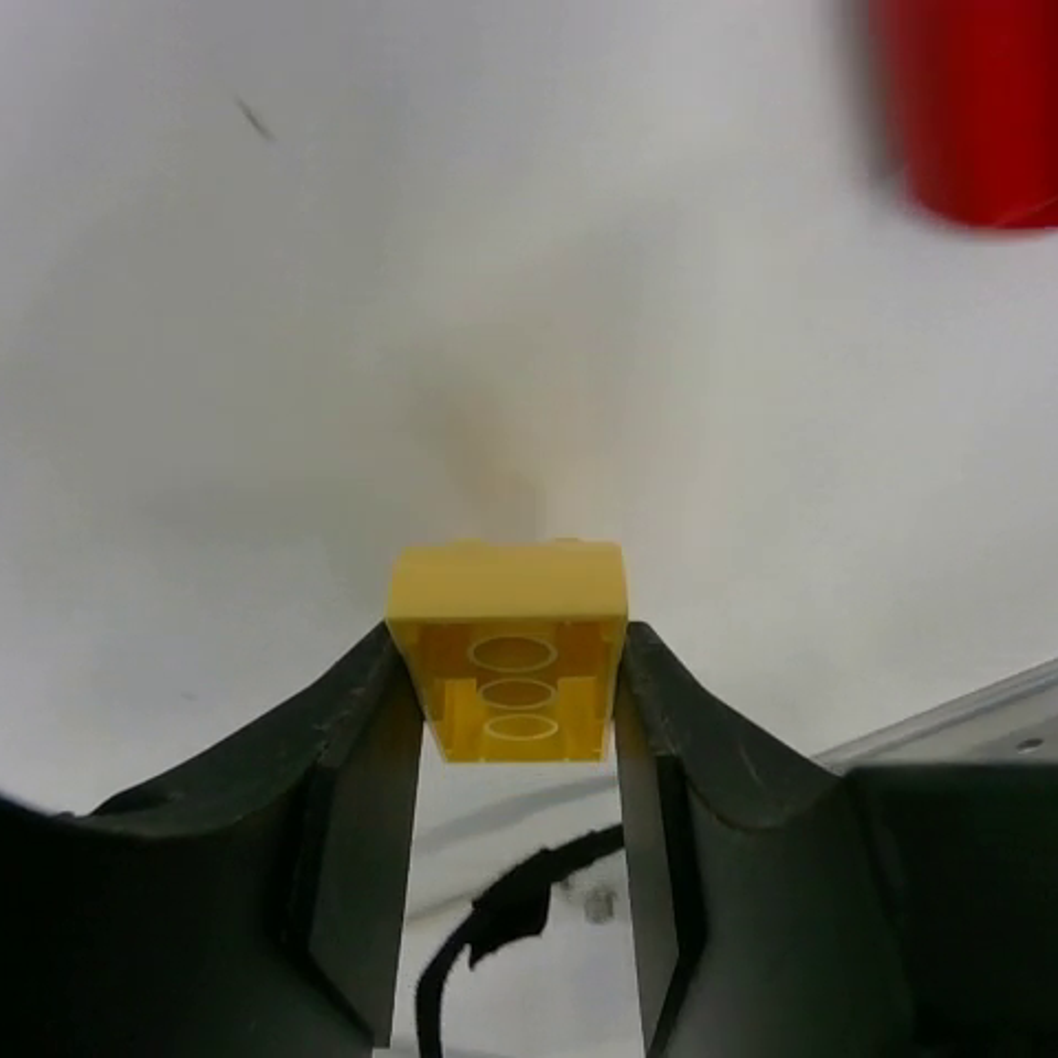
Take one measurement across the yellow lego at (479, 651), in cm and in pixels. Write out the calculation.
Actual span ≈ 3.1 cm
Endpoints: (402, 651), (620, 651)
Span in pixels = 620 - 402 = 218 px
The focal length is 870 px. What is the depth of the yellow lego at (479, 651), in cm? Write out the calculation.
Depth = focal length · actual span / span in pixels = 870 · 3.1 / 218 = 12.4 cm
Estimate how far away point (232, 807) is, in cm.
6.9
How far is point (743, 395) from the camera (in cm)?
14.7
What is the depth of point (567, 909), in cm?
31.0
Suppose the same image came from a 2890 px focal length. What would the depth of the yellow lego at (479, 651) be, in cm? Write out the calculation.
Depth = focal length · actual span / span in pixels = 2890 · 3.1 / 218 = 41.1 cm
